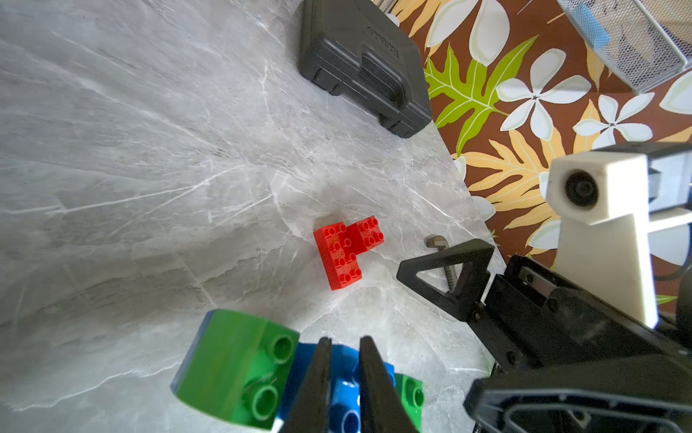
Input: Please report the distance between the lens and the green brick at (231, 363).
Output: 3.5 in
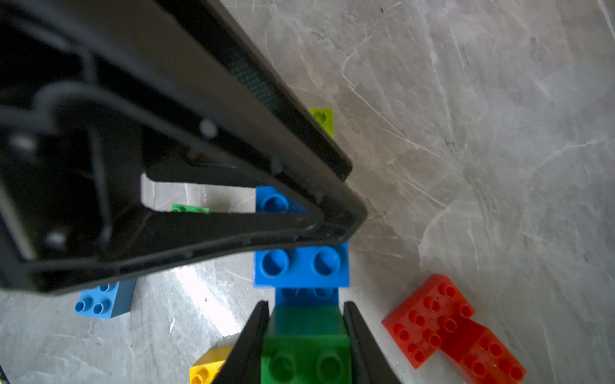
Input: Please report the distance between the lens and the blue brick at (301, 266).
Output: 2.9 in
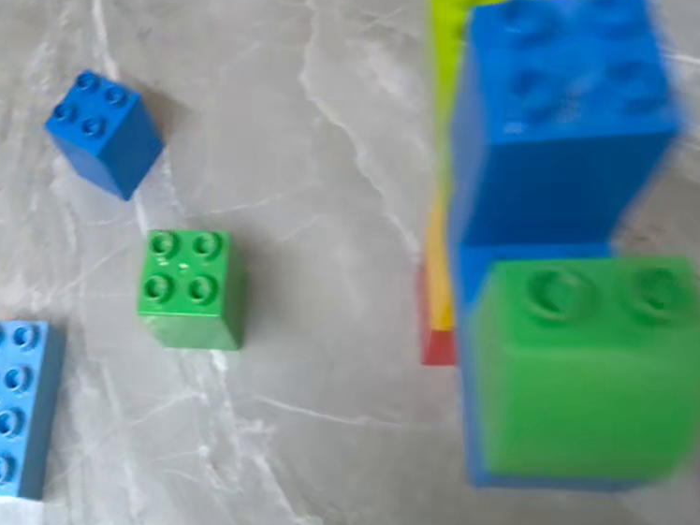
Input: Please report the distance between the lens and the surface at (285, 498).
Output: 9.0 in
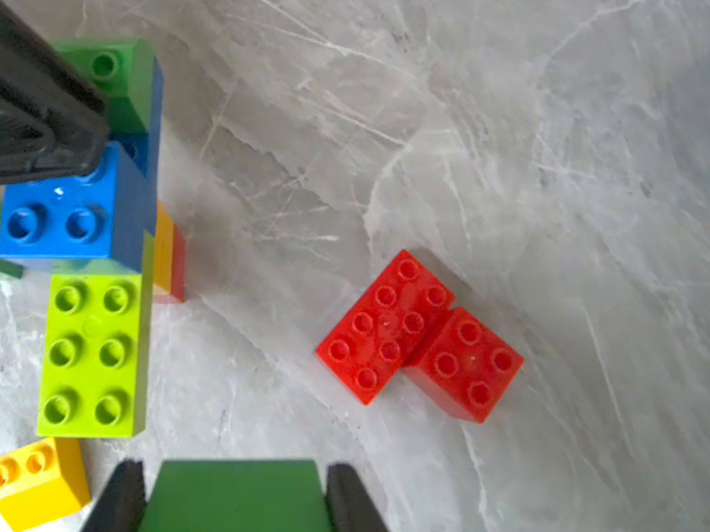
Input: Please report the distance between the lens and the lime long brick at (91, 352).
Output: 6.3 in
